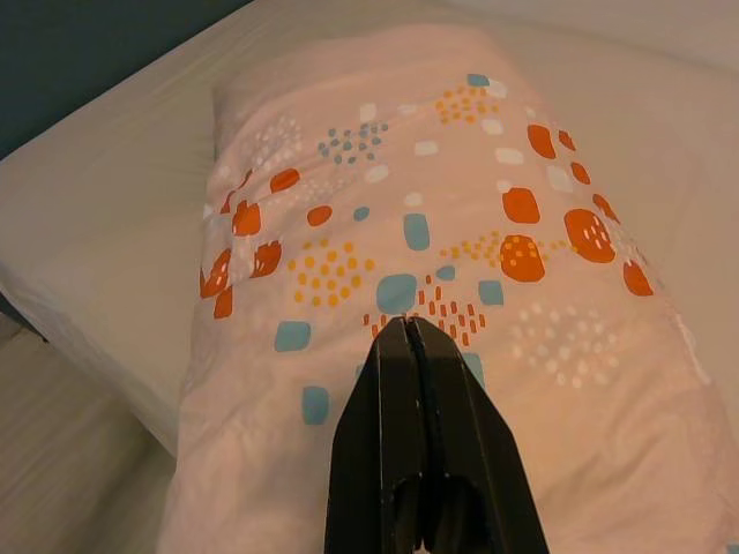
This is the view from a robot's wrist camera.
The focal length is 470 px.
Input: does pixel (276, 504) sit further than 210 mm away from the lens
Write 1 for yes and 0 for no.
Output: 1
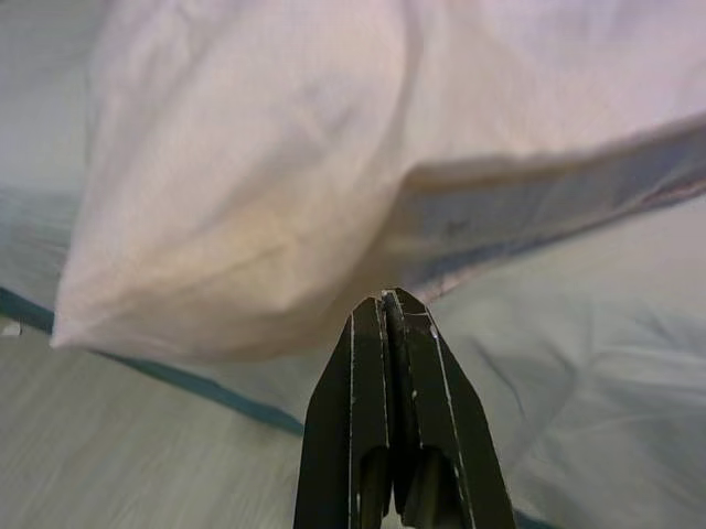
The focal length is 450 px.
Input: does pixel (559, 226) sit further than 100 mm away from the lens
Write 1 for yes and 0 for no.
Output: 1
